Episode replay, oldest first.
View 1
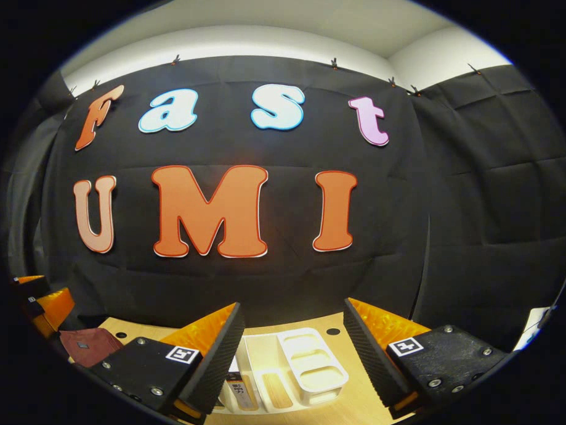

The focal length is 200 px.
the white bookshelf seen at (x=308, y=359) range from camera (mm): 325
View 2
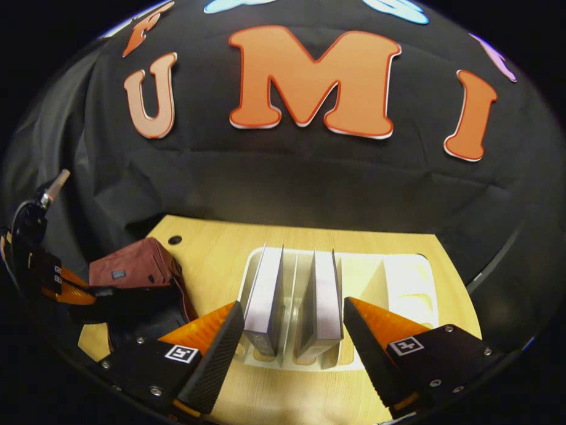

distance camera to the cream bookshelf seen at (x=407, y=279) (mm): 290
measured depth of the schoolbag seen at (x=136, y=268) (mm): 384
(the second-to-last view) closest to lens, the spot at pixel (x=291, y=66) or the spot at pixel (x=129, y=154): spot at pixel (x=129, y=154)
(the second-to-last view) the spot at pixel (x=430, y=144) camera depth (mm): 750
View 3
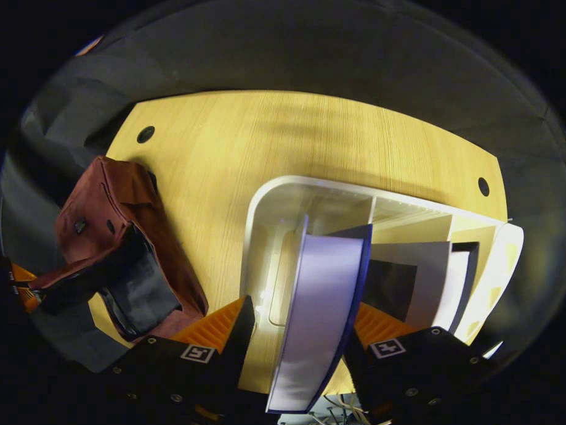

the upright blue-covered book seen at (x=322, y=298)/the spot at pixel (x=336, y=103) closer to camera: upright blue-covered book seen at (x=322, y=298)
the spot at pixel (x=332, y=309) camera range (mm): 90
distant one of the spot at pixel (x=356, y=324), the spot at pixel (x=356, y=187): spot at pixel (x=356, y=187)
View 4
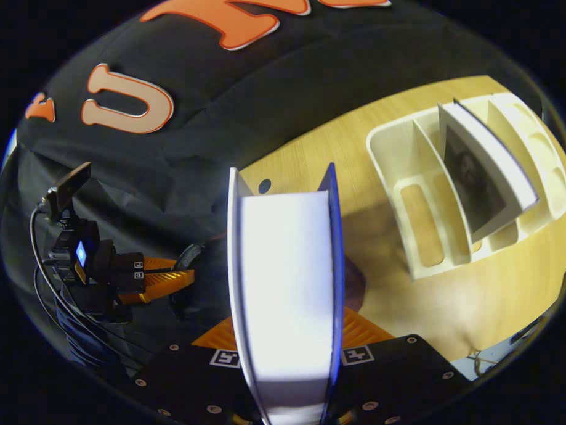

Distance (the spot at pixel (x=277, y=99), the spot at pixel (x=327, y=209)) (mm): 461
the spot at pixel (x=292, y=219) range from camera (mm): 84
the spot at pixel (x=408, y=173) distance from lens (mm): 345
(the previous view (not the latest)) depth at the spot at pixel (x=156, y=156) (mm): 368
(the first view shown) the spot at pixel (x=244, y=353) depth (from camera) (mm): 382
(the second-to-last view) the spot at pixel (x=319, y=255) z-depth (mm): 95
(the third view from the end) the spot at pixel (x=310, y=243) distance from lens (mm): 631
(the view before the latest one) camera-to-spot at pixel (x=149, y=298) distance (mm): 270
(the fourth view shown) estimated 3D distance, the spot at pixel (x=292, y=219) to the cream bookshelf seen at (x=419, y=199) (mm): 385
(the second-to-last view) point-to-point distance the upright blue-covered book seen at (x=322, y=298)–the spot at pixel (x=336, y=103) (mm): 429
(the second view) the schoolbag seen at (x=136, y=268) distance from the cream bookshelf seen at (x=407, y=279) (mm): 605
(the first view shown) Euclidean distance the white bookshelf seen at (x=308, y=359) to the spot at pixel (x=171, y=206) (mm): 583
